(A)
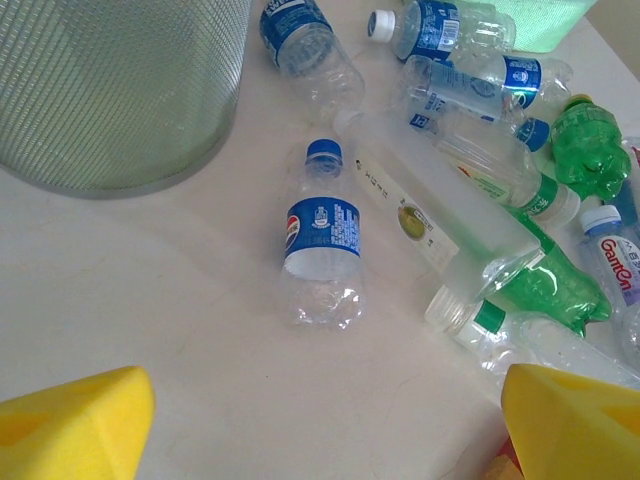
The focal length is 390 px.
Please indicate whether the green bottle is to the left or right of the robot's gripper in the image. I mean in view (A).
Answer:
right
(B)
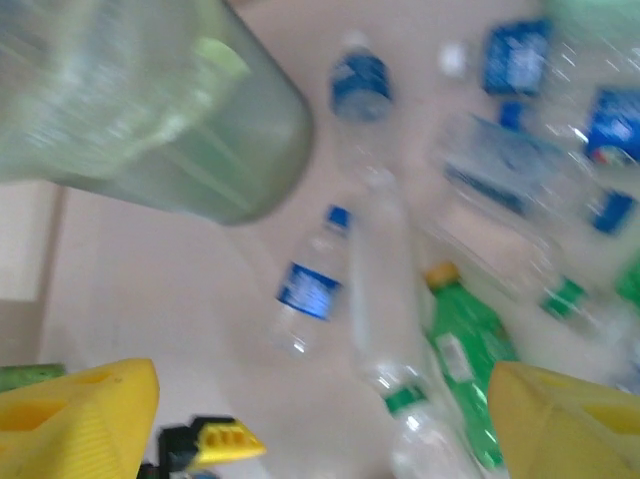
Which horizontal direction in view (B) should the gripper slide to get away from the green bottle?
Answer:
left
